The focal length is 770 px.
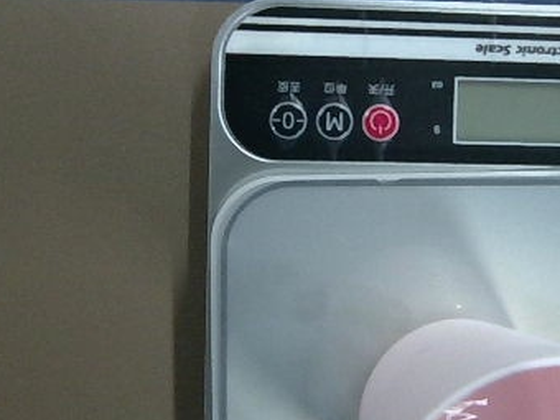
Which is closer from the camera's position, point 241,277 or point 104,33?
point 241,277

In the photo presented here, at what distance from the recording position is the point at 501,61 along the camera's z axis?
23.7 centimetres

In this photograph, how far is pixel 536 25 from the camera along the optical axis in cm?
23.6

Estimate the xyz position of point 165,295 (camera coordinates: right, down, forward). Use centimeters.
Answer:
(-3.8, 2.8, 26.5)

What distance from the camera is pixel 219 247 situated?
0.759 feet

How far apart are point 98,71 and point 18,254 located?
2.60 inches

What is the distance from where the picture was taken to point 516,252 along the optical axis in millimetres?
230

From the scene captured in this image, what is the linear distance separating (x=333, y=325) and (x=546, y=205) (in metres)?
0.074

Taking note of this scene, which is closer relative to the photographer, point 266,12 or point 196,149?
point 266,12

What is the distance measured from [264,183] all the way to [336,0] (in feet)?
0.207

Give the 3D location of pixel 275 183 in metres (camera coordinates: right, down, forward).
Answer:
(-0.001, -0.008, 0.228)

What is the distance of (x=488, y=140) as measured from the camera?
0.240m

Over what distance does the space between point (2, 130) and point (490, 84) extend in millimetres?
161

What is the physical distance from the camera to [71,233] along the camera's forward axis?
10.40 inches

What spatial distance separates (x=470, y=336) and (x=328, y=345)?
46 mm

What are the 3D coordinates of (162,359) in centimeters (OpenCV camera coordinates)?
(-3.9, 5.0, 26.7)

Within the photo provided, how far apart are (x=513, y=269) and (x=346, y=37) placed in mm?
89

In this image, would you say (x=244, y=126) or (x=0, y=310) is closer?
(x=244, y=126)

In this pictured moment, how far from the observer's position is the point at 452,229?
0.230 meters

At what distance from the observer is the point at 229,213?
0.754 ft

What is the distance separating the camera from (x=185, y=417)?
10.60 inches
